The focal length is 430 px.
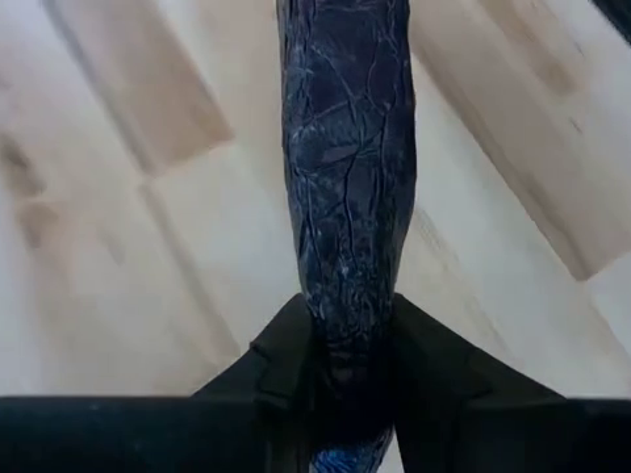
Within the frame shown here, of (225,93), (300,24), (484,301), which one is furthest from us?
(225,93)

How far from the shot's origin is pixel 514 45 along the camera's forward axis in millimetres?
196

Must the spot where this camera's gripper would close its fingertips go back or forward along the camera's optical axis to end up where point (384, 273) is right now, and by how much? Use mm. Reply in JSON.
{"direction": "back", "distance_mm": 31}

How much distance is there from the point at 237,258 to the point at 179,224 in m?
0.027

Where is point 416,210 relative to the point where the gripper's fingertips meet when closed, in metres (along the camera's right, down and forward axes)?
(0.030, -0.030, 0.062)

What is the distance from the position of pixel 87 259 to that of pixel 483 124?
0.559 feet

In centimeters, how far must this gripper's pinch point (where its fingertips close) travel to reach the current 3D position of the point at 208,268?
7.3

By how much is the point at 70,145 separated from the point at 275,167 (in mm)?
84

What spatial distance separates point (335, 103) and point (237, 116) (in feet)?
0.382

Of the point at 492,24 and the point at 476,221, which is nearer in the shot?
the point at 476,221

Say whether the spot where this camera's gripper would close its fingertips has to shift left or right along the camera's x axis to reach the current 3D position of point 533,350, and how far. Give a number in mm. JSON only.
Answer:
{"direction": "right", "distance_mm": 71}

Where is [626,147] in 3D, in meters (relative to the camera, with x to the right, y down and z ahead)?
(0.135, -0.039, 0.183)

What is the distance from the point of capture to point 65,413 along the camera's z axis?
34mm

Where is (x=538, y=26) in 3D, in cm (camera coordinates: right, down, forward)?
(10.5, -9.9, 20.0)

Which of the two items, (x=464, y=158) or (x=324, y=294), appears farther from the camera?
(x=464, y=158)

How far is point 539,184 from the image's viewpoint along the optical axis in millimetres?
177

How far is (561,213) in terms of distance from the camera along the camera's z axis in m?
0.173

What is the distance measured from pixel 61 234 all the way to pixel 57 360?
0.154ft

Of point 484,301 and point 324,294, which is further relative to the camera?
point 484,301

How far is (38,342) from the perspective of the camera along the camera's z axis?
151 mm

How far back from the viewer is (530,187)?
17.6 centimetres

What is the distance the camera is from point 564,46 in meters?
0.197

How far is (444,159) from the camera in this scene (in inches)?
7.02

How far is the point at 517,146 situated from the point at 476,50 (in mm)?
50

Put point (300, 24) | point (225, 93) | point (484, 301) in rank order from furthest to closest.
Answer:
point (225, 93) → point (484, 301) → point (300, 24)

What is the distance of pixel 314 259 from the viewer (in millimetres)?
78

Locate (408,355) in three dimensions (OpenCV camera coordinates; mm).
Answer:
(17, 21, 76)
